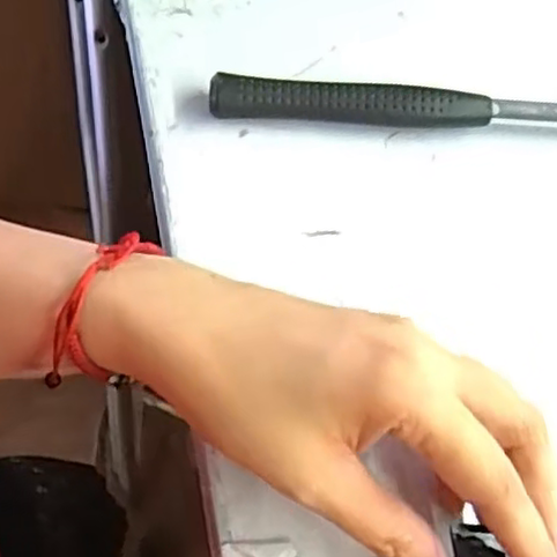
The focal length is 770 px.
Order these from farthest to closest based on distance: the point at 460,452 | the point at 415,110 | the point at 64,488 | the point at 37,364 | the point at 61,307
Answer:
the point at 64,488
the point at 415,110
the point at 37,364
the point at 61,307
the point at 460,452

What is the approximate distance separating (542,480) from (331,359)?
3.15 inches

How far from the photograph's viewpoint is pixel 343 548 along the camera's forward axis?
281 mm

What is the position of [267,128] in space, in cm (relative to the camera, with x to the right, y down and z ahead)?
(-0.6, -7.3, 36.9)

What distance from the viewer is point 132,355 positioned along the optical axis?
25.5 cm

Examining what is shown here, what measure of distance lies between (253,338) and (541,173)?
0.682 ft

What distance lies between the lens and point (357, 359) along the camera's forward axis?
0.768 ft

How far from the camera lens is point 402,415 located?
9.12 inches

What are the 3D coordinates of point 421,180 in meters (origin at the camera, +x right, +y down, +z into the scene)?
(0.070, -0.049, 0.381)

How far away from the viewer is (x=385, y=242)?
390 millimetres

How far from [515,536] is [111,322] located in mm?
140

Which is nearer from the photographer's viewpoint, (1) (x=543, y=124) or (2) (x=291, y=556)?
(2) (x=291, y=556)

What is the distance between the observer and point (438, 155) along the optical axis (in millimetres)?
378

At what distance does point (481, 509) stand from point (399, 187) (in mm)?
184

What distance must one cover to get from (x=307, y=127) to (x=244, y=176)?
39 mm

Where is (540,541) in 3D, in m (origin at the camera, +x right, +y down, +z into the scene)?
(0.077, 0.077, 0.240)

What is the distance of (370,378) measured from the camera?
0.759ft

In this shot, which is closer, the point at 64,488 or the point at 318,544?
the point at 318,544

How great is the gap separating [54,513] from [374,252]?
28.4 cm

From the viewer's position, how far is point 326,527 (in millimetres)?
283

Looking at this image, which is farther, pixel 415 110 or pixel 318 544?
pixel 415 110

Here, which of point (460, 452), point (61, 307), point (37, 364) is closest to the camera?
point (460, 452)

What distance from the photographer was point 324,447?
0.240 m
